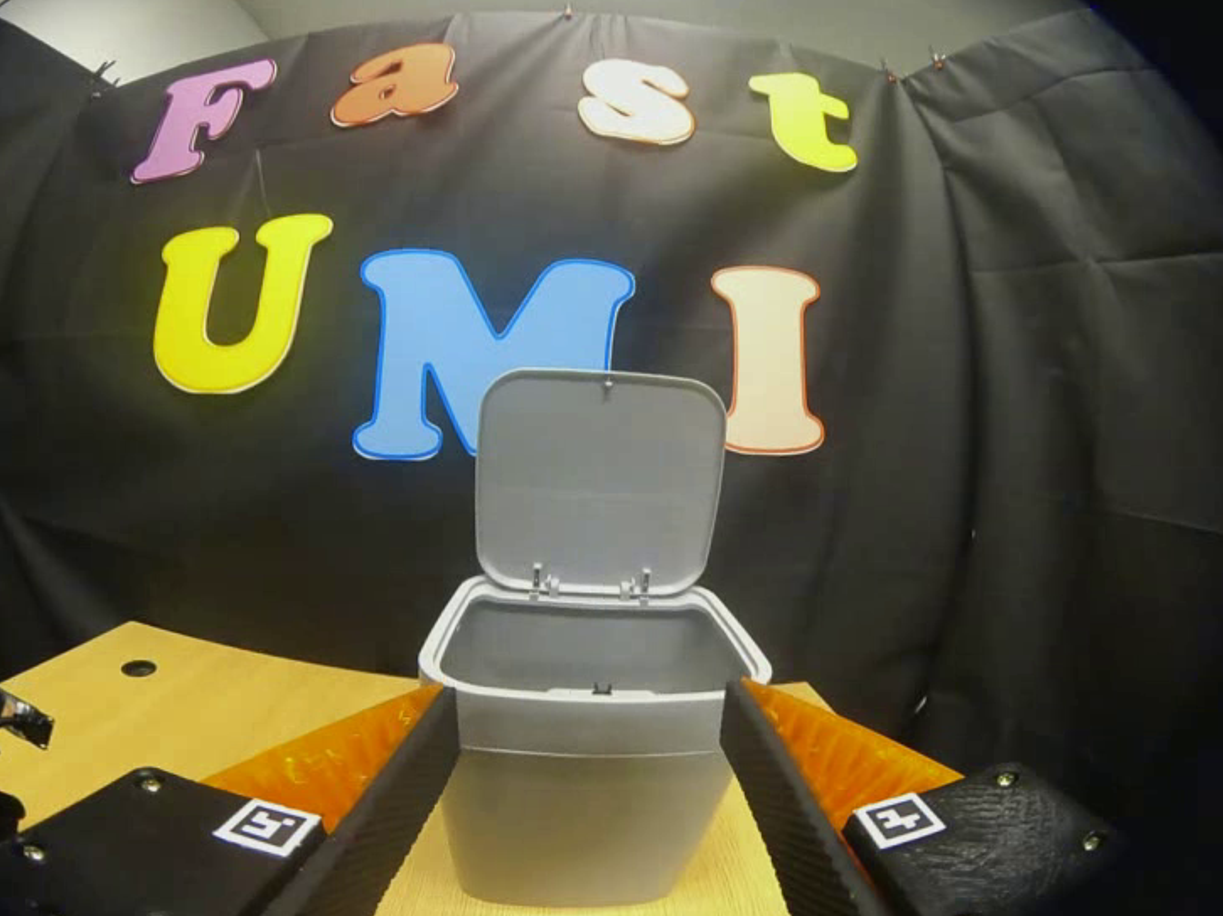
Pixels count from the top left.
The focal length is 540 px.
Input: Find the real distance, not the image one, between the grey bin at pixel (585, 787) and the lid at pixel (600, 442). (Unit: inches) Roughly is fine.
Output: ~11 inches
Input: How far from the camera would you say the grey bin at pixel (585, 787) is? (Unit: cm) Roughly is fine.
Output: 25 centimetres from the camera.
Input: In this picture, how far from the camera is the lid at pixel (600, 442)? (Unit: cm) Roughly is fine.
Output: Maybe 41 centimetres.
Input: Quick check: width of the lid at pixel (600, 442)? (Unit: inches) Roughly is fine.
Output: Looks like 8 inches.
